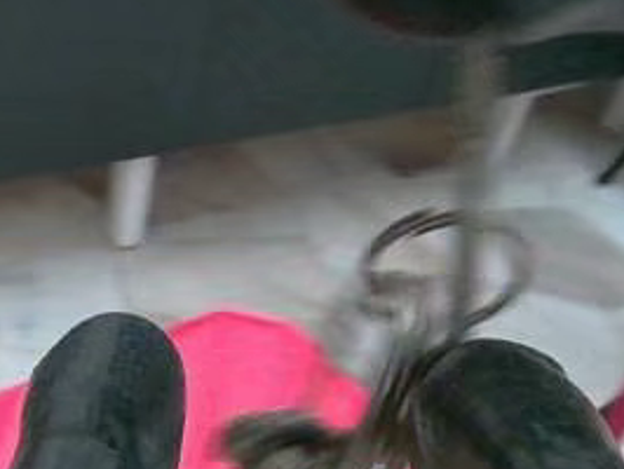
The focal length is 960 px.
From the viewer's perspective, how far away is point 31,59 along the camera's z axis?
0.991m

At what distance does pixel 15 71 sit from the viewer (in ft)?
3.235

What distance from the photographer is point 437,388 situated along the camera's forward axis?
96 millimetres

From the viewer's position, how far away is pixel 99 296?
1.281m

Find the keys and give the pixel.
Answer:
[374,420]

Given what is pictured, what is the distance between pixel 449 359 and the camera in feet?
0.340
